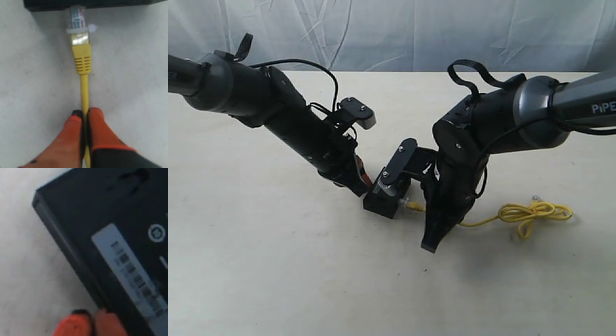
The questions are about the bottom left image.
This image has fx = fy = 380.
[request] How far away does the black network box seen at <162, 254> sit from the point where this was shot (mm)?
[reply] The camera is separated from the black network box seen at <162, 254> by 118 mm.
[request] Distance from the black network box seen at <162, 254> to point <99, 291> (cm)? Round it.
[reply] The distance of point <99, 291> from the black network box seen at <162, 254> is about 2 cm.
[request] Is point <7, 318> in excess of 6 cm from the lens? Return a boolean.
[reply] true
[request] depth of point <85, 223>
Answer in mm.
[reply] The depth of point <85, 223> is 114 mm.
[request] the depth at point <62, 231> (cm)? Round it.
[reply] Along the camera's viewing axis, point <62, 231> is 11 cm out.
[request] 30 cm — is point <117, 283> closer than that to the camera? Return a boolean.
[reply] true
